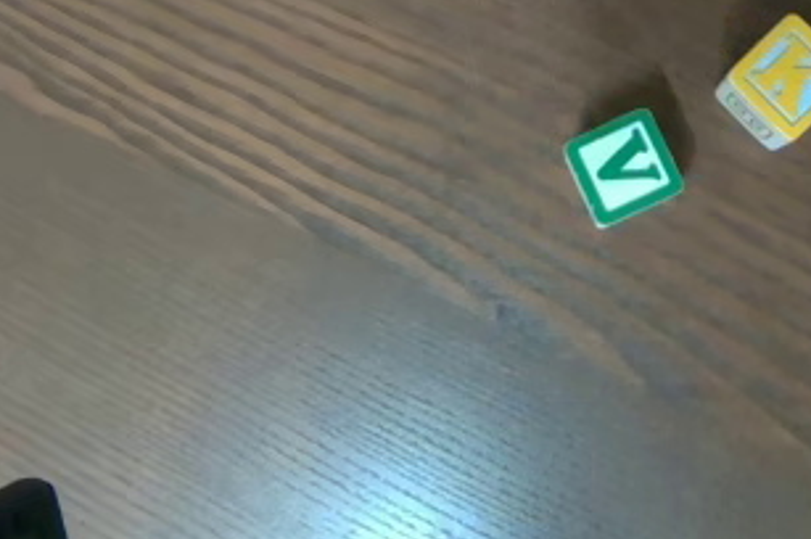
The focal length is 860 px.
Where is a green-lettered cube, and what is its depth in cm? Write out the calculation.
Location: (619, 159)
Edge pixels: (578, 188), (667, 147)
Apparent size = sqrt((667 - 578)**2 + (188 - 147)**2) = 98 px
Physical size ~ 3.1 cm
Depth = focal length * physical size / apparent size = 860 * 3.1 / 98 = 27.2 cm
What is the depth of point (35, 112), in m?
0.338
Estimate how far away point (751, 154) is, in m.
0.304
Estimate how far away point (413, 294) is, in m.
0.318
